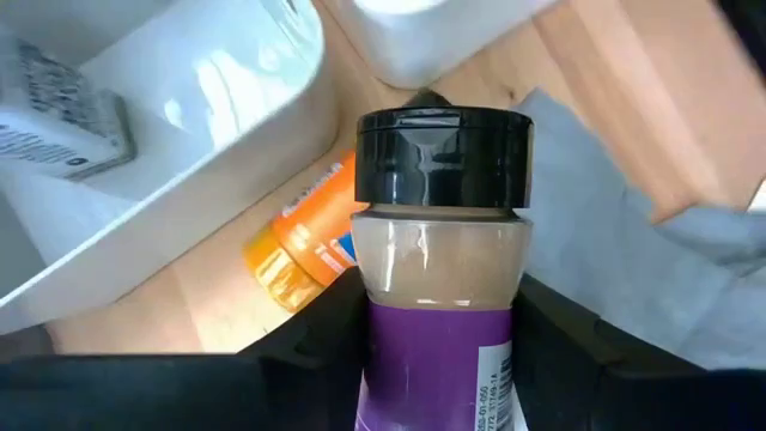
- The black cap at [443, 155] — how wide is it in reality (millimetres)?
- I'd say 20 millimetres.
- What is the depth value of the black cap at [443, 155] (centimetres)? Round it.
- About 8 centimetres.
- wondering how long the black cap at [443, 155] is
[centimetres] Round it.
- Around 4 centimetres, longest side.
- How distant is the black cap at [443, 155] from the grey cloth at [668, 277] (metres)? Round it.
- 0.17 metres or so.
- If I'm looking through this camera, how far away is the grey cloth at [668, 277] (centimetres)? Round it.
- Its depth is about 18 centimetres.
